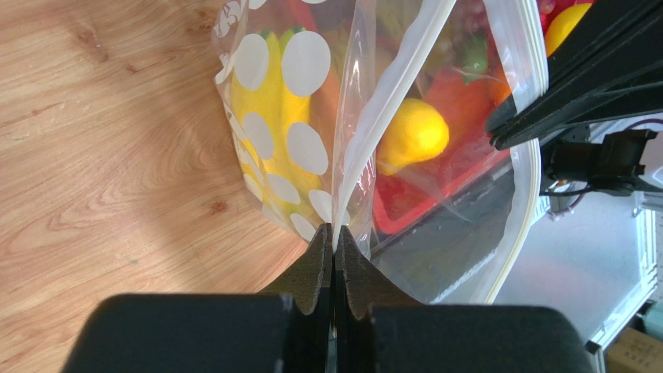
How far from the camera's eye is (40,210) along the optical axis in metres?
0.269

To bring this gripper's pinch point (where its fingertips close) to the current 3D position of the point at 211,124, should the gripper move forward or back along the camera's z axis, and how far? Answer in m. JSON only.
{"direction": "forward", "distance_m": 0.168}

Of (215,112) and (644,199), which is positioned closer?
(215,112)

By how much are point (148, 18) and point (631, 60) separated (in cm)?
32.3

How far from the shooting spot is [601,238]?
693mm

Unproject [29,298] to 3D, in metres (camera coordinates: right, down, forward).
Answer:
(-0.254, 0.089, 0.275)

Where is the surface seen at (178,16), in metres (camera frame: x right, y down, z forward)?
(-0.137, -0.150, 0.290)

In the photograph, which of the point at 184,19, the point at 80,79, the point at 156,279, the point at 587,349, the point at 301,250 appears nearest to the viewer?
the point at 80,79

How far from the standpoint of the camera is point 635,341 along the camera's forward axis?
2633mm

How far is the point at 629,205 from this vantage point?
0.726 m

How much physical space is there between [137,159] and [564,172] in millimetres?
593

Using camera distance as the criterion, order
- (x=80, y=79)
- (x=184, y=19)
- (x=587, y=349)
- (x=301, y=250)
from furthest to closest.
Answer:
(x=587, y=349) → (x=301, y=250) → (x=184, y=19) → (x=80, y=79)

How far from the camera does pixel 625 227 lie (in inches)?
28.98

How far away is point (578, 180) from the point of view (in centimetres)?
52.3

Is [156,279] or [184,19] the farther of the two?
[156,279]

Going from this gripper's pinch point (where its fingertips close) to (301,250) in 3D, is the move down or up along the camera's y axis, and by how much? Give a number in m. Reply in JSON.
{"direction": "down", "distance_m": 0.051}

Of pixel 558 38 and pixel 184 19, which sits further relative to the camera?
pixel 558 38

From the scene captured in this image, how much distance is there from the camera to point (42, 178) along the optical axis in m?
0.266

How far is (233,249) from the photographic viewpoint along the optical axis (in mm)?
347

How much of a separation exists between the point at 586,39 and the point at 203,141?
0.960 feet

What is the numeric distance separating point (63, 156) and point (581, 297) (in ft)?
2.908

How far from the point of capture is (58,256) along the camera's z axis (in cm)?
27.9

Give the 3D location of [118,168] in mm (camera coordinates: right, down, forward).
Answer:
(-188, -19, 288)

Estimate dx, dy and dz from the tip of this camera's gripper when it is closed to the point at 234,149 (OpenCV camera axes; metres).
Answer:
(-0.099, -0.058, 0.181)

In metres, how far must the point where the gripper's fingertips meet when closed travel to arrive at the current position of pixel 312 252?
0.041

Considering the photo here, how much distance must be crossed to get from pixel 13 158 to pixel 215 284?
0.195 meters

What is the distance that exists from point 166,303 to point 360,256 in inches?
3.10
